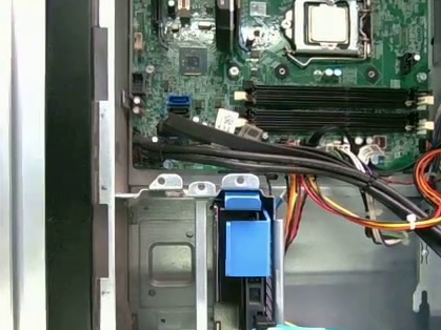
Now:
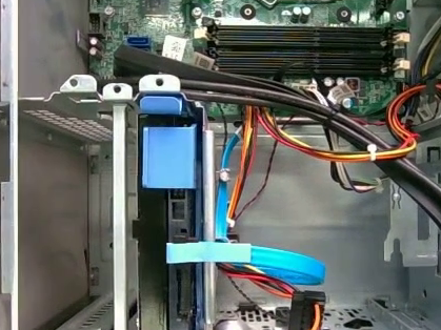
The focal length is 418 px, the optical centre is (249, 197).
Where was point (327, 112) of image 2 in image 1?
[366, 179]
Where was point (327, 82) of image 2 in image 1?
[358, 140]
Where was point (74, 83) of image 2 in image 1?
[161, 181]
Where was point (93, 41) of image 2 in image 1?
[136, 100]
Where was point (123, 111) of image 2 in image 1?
[205, 205]
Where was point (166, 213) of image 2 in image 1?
[244, 296]
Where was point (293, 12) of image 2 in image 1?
[324, 72]
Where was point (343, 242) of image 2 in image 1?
[368, 286]
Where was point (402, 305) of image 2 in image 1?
out of view
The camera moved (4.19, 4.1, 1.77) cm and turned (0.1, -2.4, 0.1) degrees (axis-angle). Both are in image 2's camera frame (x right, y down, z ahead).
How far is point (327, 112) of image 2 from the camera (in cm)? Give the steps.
In image 1: (366, 179)
Lens distortion: small
Without the rotation = (366, 179) rotated by (-0.1, 2.4, -0.1) degrees = (385, 179)
Shift in y = 179 − 112 = 67 px
Pixels from centre = 179 − 197 = -18 px
Depth = (focal length × move down − pixels from centre × move ahead) ÷ shift = (418 × 4.1 − (-18) × 1.77) ÷ 67 = (1713.8 − (-31.86)) ÷ 67 = 1745.66 ÷ 67 = 26.1 cm
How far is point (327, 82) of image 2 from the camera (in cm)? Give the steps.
In image 1: (358, 140)
Lens distortion: small
Without the rotation = (358, 140) rotated by (-0.1, 2.4, -0.1) degrees = (377, 140)
Shift in y = 140 − 82 = 58 px
Pixels from centre = 140 − 197 = -57 px
Depth = (focal length × move down − pixels from centre × move ahead) ÷ shift = (418 × 4.1 − (-57) × 1.77) ÷ 58 = (1713.8 − (-100.89)) ÷ 58 = 1814.69 ÷ 58 = 31.3 cm
